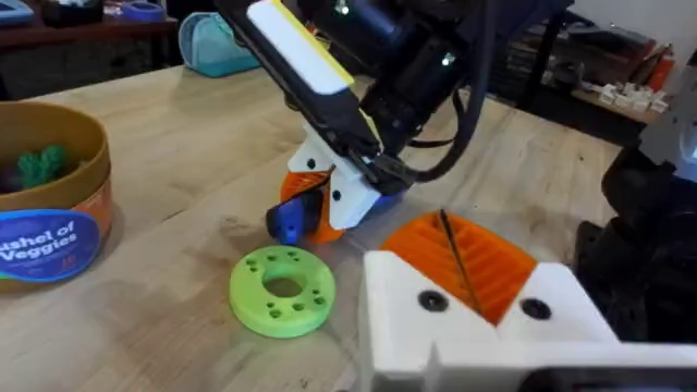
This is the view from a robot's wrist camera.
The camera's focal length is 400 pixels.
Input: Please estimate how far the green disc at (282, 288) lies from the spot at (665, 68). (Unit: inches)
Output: roughly 81.7 in
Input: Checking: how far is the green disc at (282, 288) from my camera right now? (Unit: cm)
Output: roughly 34.6 cm
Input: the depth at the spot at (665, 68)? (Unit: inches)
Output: roughly 67.0 in
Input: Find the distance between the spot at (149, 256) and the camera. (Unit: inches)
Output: roughly 13.8 in
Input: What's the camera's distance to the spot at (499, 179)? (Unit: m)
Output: roughly 0.579 m
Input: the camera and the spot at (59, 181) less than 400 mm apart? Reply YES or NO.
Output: YES
